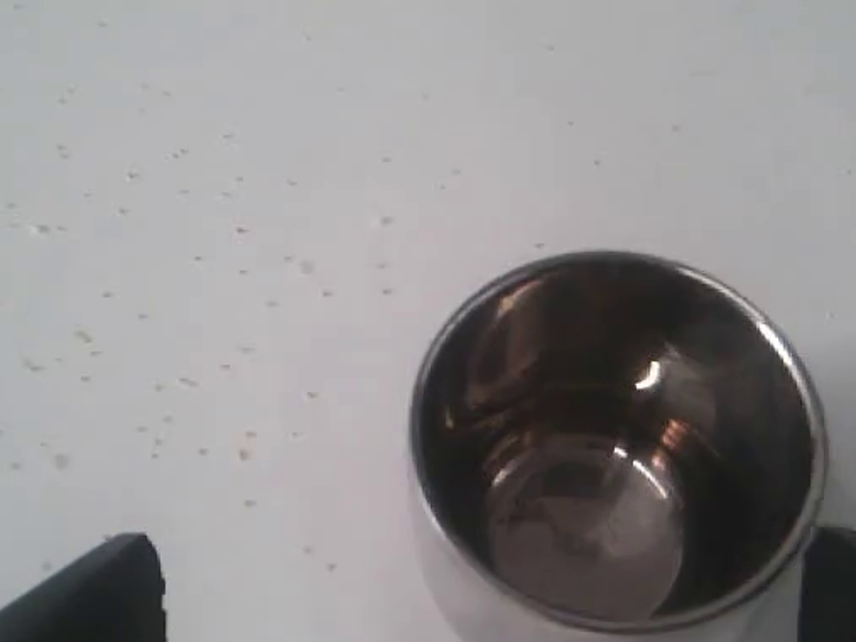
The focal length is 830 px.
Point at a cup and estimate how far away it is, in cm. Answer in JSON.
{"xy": [617, 429], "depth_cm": 20.8}
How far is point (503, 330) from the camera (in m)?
0.176
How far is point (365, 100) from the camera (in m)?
0.276
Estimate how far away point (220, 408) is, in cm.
23.2
